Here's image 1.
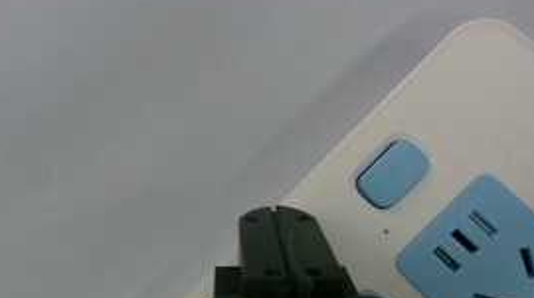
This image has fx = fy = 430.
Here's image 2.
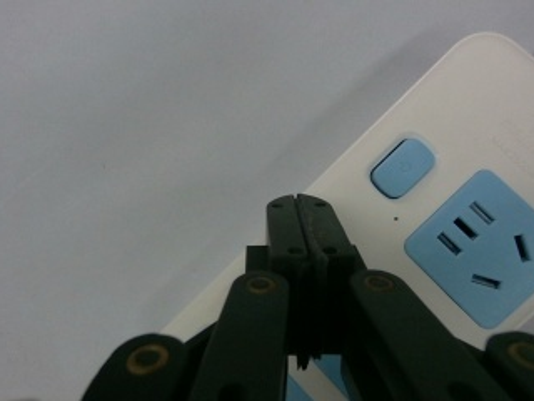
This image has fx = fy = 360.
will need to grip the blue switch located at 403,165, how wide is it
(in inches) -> about 0.5 inches
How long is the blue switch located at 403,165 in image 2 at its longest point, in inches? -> about 0.7 inches
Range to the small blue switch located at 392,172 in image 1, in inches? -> about 4.4 inches
